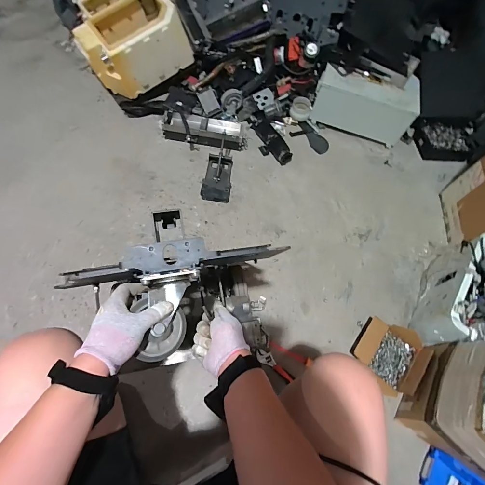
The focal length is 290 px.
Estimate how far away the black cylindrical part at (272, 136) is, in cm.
126.9
